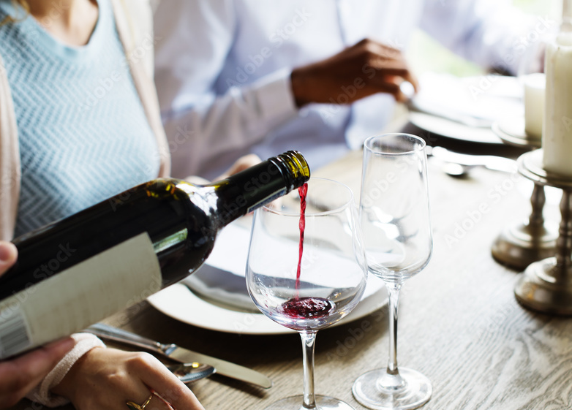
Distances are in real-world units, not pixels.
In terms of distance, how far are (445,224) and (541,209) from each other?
0.50 ft

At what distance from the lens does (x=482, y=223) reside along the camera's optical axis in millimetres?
1039

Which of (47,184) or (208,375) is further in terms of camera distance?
(47,184)

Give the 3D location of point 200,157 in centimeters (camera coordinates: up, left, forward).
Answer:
(12, 22, 165)

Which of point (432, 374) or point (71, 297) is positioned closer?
point (71, 297)

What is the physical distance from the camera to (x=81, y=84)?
1196 millimetres

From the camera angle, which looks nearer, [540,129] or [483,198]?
[540,129]

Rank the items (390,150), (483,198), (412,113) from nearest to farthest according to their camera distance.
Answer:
(390,150)
(483,198)
(412,113)

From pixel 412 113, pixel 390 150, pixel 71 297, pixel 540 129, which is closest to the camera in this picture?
pixel 71 297

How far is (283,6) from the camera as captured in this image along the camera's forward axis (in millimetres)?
1771

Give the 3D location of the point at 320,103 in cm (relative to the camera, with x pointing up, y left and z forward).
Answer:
(25, -8, 155)

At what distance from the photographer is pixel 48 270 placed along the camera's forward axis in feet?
1.55

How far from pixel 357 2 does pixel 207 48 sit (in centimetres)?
54

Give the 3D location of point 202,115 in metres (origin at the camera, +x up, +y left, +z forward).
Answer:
(0.22, 0.21, 1.60)

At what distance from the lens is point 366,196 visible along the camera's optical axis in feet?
2.15

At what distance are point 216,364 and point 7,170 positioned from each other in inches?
22.5

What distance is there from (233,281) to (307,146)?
3.47 feet

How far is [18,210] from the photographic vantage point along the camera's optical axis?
44.4 inches

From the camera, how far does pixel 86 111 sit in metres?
1.20

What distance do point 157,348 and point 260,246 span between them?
240mm

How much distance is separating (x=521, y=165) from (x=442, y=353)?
0.90 feet

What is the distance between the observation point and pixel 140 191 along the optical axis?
0.54m

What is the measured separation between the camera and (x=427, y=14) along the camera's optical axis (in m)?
2.13
